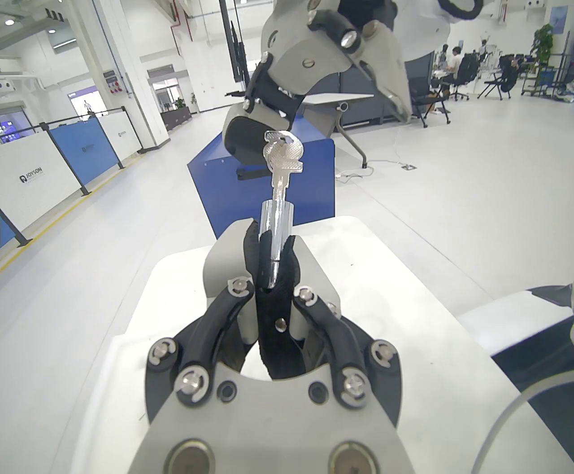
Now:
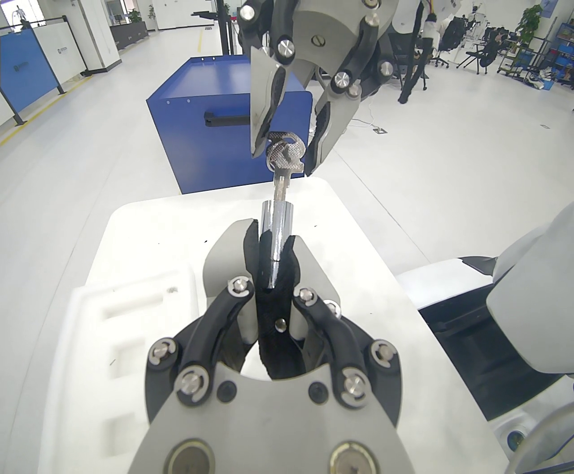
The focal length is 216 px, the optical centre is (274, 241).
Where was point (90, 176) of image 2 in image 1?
[142, 235]
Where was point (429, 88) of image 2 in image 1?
[453, 121]
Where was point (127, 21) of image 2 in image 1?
[174, 108]
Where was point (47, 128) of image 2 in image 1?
[108, 197]
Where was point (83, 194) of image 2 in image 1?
[134, 250]
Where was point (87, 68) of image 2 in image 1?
[142, 147]
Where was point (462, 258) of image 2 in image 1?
[531, 290]
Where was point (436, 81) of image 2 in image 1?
[459, 113]
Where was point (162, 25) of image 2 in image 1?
[202, 108]
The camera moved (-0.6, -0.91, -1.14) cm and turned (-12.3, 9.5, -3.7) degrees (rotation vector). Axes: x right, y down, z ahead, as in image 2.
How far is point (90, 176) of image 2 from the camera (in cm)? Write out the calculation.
In image 1: (142, 235)
Lens distortion: too large to triangulate
Estimated depth ≈ 172.8 cm
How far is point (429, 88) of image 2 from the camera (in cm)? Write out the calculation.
In image 1: (453, 121)
Lens distortion: too large to triangulate
Estimated depth ≈ 340.3 cm
